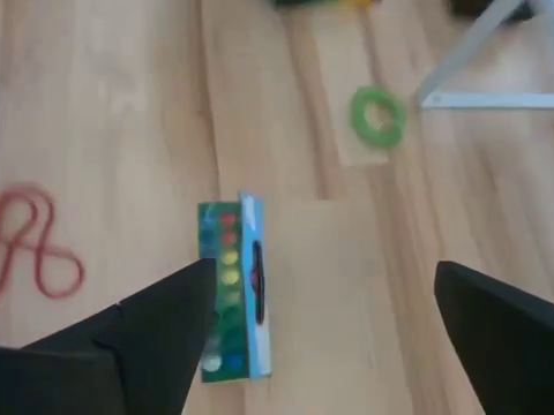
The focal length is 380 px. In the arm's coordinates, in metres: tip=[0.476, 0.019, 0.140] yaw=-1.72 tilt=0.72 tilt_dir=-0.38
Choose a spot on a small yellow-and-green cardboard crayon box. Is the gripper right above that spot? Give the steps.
Small yellow-and-green cardboard crayon box: pixel (234, 289)
Where the gripper would land: (269, 312)
Offset right in the picture ≈ -0.026 m
Offset up in the picture ≈ 0.001 m
Picture right, in the arm's axes = (cos(yaw), sin(yaw)) = (cos(-1.72), sin(-1.72)) = (-0.149, -0.989)
Picture up, in the arm's axes = (-sin(yaw), cos(yaw)) = (0.989, -0.149)
Move = offset right × picture right + offset up × picture up = -0.026 × (-0.149, -0.989) + 0.001 × (0.989, -0.149) = (0.005, 0.026) m
Goal = tip + move = (0.476, 0.019) + (0.005, 0.026) = (0.481, 0.045) m
Distance to move = √(0.005² + 0.026²) = 0.026 m
Lined up (within 0.02 m)? 0.026 ≥ 0.02, so no
